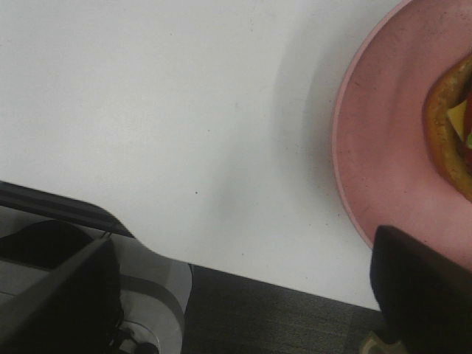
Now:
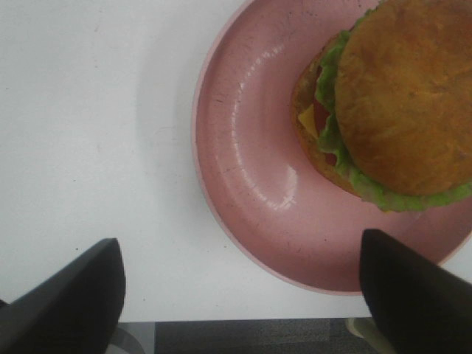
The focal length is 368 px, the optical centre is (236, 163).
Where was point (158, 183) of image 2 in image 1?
[281, 150]
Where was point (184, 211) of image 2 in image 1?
[298, 182]
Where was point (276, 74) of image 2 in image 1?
[418, 69]
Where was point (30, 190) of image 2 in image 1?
[169, 131]
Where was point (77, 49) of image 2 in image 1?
[239, 10]
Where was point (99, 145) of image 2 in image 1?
[237, 103]
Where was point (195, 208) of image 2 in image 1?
[308, 181]
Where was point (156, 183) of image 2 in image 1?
[279, 149]
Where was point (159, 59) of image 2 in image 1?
[310, 33]
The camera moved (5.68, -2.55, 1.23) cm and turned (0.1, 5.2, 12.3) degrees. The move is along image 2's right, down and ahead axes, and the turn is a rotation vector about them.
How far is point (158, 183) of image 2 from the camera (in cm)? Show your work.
In image 1: (281, 150)
Lens distortion: small
With the camera's turn undone = (281, 150) rotated by (-0.1, -5.2, -12.3) degrees = (244, 145)
Disparity in x = 244 - 158 = 86 px
Pixels from centre = 244 - 236 = 8 px
Depth = (focal length * move right - pixels from centre * move ahead) / disparity = (368 * 5.68 - 8 * 1.23) / 86 = (2090.24 - 9.84) / 86 = 2080.4 / 86 = 24.2 cm
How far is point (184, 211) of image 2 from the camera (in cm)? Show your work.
In image 1: (298, 182)
Lens distortion: small
With the camera's turn undone = (298, 182) rotated by (-0.1, -5.2, -12.3) degrees = (267, 172)
Disparity in x = 267 - 184 = 83 px
Pixels from centre = 267 - 236 = 31 px
Depth = (focal length * move right - pixels from centre * move ahead) / disparity = (368 * 5.68 - 31 * 1.23) / 83 = (2090.24 - 38.13) / 83 = 2052.11 / 83 = 24.7 cm
